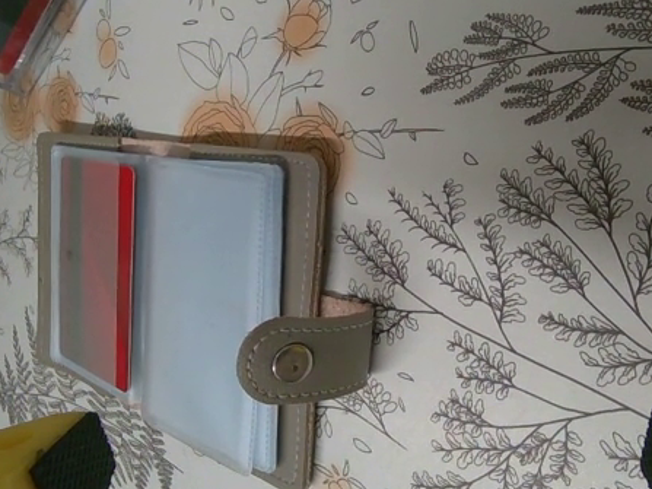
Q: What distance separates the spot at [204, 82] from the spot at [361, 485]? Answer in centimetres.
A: It comes to 13.8 cm.
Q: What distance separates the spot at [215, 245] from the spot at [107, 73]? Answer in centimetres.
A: It comes to 10.2 cm.
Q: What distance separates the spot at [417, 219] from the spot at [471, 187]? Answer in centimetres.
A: It comes to 1.7 cm.
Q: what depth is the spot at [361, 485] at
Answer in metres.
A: The depth is 0.167 m.
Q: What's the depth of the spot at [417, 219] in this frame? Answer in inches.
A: It's 5.8 in away.
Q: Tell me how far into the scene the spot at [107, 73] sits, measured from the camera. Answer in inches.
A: About 9.2 in from the camera.
